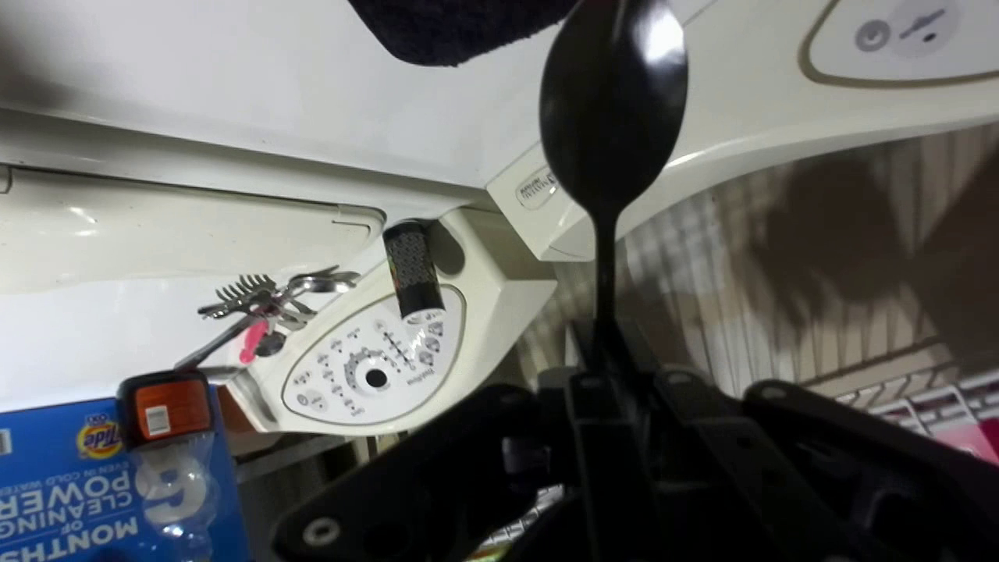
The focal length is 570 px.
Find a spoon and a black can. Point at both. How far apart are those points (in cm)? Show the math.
Spoon: at (615, 65), depth ~ 14.3 cm
Black can: at (407, 243), depth ~ 53.0 cm
Gap in the image plane ~ 11.8 cm
Depth gap = 53.0 - 14.3 = 38.7 cm
Straight-line distance = sqrt(gap in the image plane**2 + depth gap**2) = sqrt(11.8**2 + 38.7**2) = 40.5 cm
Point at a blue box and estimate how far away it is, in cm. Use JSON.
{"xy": [71, 500], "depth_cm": 63.4}
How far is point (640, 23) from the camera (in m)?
0.140
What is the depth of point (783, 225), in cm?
69.6
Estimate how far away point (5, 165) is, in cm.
30.5
